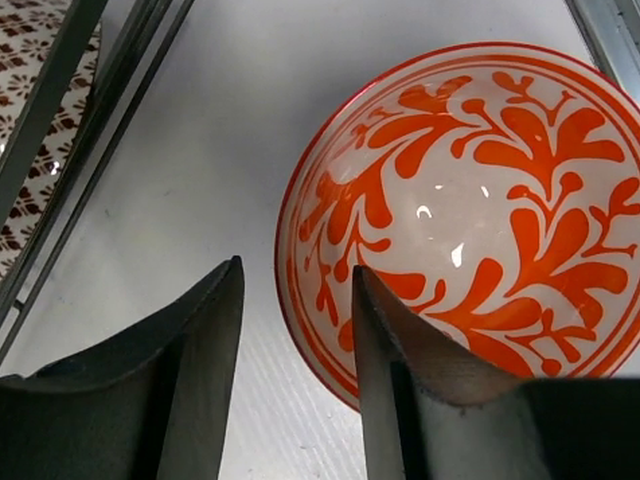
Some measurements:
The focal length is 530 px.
**Question:** Find the depth of pixel column 581, row 332. Report lengths in centimetres.
**Answer:** 16.6cm

**Question:** How far does pixel column 179, row 238 lie from the point of view of this shot in centimetres?
**Answer:** 23.6cm

**Question:** what is distance of pixel column 304, row 401 to the camera
Report lengths in centimetres.
**Answer:** 24.1cm

